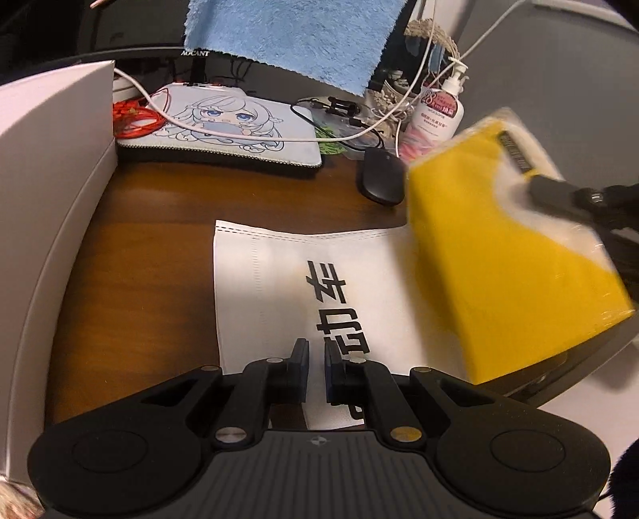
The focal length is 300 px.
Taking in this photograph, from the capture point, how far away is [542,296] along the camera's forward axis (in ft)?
0.41

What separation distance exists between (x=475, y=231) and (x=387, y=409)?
126mm

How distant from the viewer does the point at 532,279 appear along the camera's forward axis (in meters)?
0.13

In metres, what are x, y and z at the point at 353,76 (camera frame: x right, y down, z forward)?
(0.052, -0.316, 0.386)

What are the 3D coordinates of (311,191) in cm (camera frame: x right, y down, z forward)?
(-0.8, -8.9, 29.5)

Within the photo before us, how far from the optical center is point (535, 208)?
0.439 feet

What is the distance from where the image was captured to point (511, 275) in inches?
5.42

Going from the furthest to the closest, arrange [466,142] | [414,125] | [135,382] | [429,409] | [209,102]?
[414,125] → [209,102] → [466,142] → [135,382] → [429,409]

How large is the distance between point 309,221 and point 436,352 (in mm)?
152

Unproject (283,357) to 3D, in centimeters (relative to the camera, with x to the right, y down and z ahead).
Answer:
(-2.1, 4.5, 16.5)

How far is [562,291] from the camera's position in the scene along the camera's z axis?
118 millimetres

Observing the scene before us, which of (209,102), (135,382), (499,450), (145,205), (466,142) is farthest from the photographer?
(209,102)

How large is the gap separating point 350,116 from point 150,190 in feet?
1.12

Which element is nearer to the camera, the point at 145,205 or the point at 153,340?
the point at 153,340

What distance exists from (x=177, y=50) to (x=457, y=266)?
0.44m

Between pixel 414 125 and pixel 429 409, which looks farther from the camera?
pixel 414 125

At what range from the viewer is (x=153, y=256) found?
0.598 ft

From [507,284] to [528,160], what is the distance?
7.8 cm

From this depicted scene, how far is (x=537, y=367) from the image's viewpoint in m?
0.22

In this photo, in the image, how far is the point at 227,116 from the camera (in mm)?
296

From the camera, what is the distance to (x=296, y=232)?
0.798 feet

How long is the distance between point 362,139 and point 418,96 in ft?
0.42

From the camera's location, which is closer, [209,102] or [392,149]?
[209,102]
